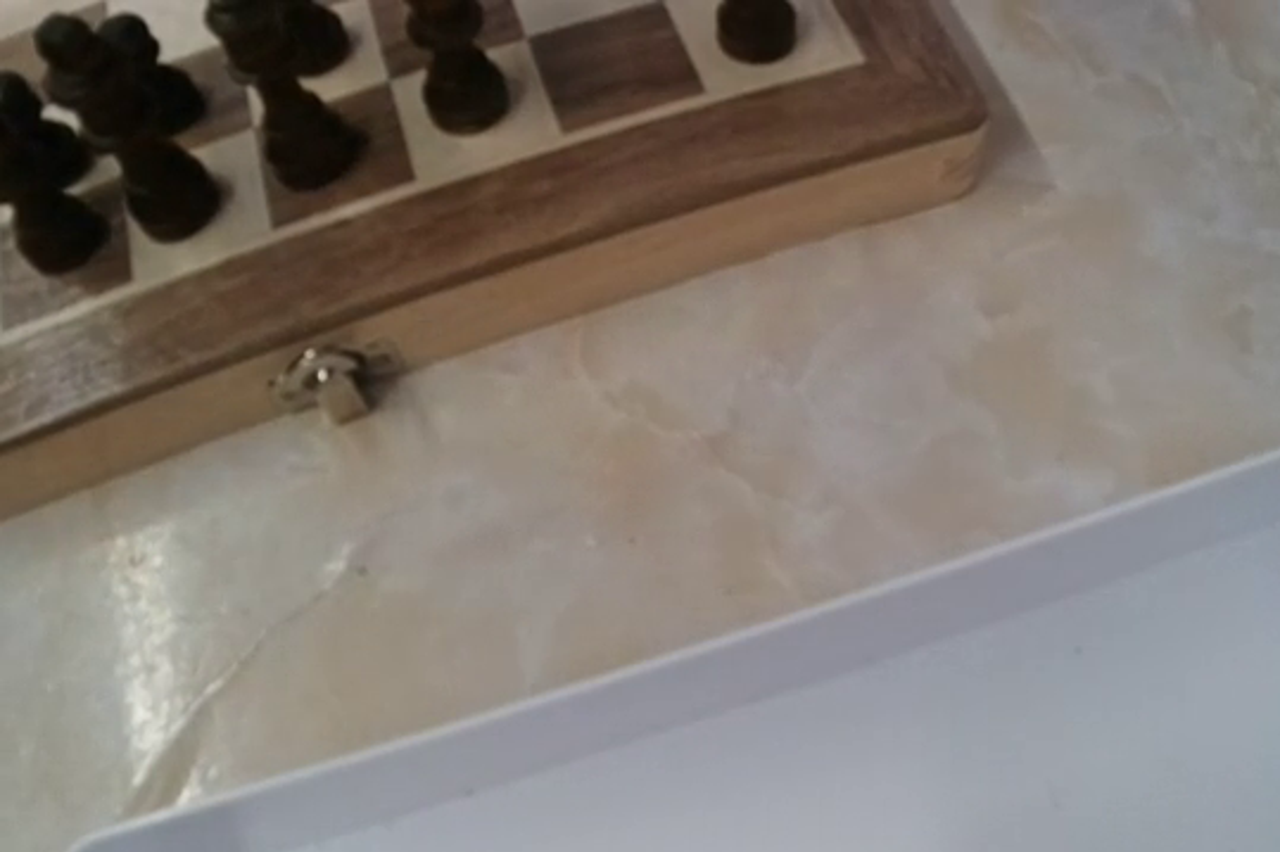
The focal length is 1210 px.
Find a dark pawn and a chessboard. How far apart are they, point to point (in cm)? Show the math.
Dark pawn: pixel (772, 36), depth ≈ 23.6 cm
Chessboard: pixel (651, 160), depth ≈ 23.2 cm
Difference across the image ≈ 3.7 cm
Depth difference = 23.6 - 23.2 = 0.4 cm
Straight-line distance = √(difference across the image² + depth difference²) = √(3.7² + 0.4²) = 3.7 cm
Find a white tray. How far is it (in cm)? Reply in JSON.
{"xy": [1164, 765], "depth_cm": 20.9}
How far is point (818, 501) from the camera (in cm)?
23.1
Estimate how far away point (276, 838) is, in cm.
20.3
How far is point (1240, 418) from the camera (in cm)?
23.6
